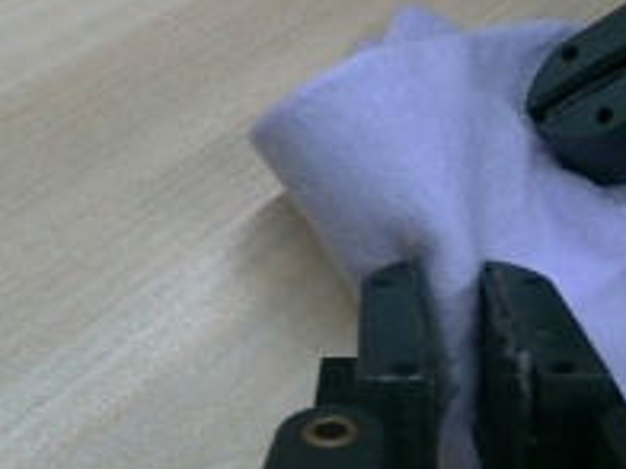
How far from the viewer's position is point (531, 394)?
6.8 centimetres

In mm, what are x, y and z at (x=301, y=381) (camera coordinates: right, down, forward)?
(-2, 24, 115)

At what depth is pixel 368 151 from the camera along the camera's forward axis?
0.10 m

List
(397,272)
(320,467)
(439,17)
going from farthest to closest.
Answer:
(439,17) > (397,272) > (320,467)

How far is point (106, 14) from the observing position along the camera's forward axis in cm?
14.6

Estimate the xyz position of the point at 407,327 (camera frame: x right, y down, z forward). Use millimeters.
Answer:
(11, 10, 77)

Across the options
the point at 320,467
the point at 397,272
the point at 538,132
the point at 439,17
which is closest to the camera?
the point at 320,467

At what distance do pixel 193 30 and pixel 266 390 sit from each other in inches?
3.02

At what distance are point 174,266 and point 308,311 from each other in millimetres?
24

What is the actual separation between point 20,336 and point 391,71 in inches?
2.75

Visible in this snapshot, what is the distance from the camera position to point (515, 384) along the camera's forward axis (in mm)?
72

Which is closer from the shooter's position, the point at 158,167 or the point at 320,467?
the point at 320,467

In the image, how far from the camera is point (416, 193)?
0.09 meters

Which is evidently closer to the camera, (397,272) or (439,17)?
(397,272)

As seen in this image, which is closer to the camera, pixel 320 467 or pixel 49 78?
pixel 320 467

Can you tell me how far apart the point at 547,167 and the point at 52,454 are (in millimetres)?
92

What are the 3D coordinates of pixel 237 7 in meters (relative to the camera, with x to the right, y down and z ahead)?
(-0.015, -0.048, 0.152)

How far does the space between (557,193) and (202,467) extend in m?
0.07

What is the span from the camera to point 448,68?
0.10 meters

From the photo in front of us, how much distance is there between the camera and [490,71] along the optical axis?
0.12 metres

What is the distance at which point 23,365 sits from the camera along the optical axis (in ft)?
0.36

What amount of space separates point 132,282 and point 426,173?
0.05m

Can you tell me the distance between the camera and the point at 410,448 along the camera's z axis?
68mm
